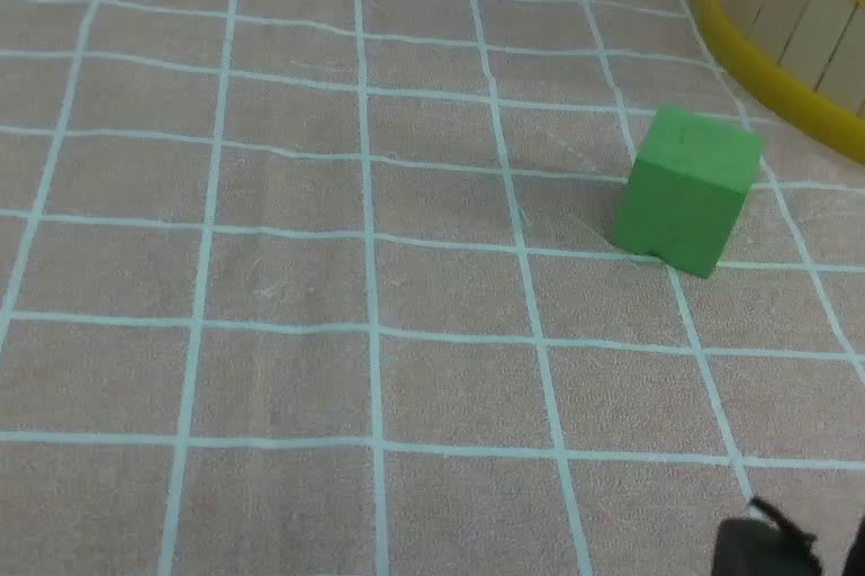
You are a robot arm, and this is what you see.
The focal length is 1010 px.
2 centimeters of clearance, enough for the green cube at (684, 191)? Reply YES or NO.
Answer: NO.
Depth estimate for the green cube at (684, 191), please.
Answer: 30.9 centimeters.
